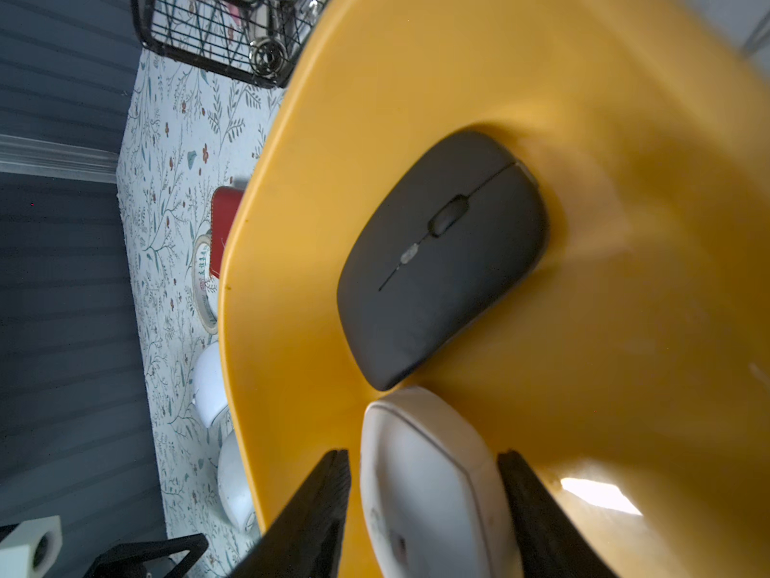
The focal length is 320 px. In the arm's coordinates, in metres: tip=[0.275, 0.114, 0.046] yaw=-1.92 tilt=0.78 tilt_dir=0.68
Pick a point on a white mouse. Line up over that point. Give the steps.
White mouse: at (427, 480)
Spot straight below the gripper: (426, 467)
Offset right in the image: about 0.007 m
Offset up in the image: about 0.002 m
Image right, in the arm's axes = (cos(yaw), sin(yaw)) = (cos(-1.92), sin(-1.92)) = (-0.342, -0.940)
Image up, in the arm's axes = (-sin(yaw), cos(yaw)) = (0.940, -0.342)
Move = offset right * image right + offset up * image up = 0.007 * (-0.342, -0.940) + 0.002 * (0.940, -0.342) = (-0.001, -0.007) m
Target = tip + move = (0.275, 0.114) + (-0.001, -0.007) = (0.274, 0.107) m
Distance to move = sqrt((-0.001)^2 + (-0.007)^2) = 0.007 m
Already lined up (within 0.02 m)? 0.007 < 0.02, so yes
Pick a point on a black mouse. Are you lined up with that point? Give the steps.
Black mouse: at (442, 261)
Spot straight below the gripper: (426, 467)
Offset right in the image: about -0.008 m (measured parallel to the ground, though from here the point appears right of the landing spot)
Offset up in the image: about 0.056 m
Image right, in the arm's axes = (cos(yaw), sin(yaw)) = (cos(-1.92), sin(-1.92)) = (-0.342, -0.940)
Image up, in the arm's axes = (-sin(yaw), cos(yaw)) = (0.940, -0.342)
Move = offset right * image right + offset up * image up = -0.008 * (-0.342, -0.940) + 0.056 * (0.940, -0.342) = (0.055, -0.012) m
Target = tip + move = (0.275, 0.114) + (0.055, -0.012) = (0.330, 0.102) m
Distance to move = sqrt(0.055^2 + (-0.012)^2) = 0.056 m
Lined up (within 0.02 m)? 0.056 >= 0.02, so no
